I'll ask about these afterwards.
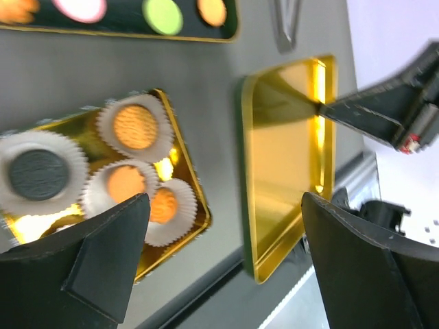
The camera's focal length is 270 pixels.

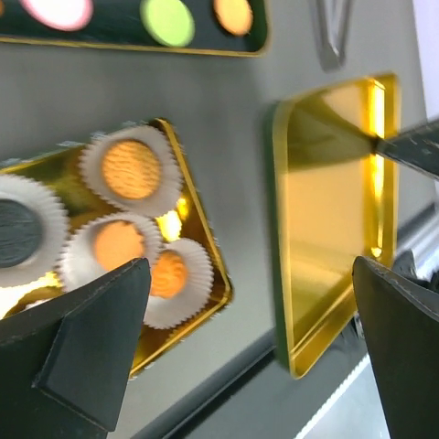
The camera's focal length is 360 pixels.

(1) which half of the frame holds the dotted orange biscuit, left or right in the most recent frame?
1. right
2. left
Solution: 2.
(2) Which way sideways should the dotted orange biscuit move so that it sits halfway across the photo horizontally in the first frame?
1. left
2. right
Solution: 2.
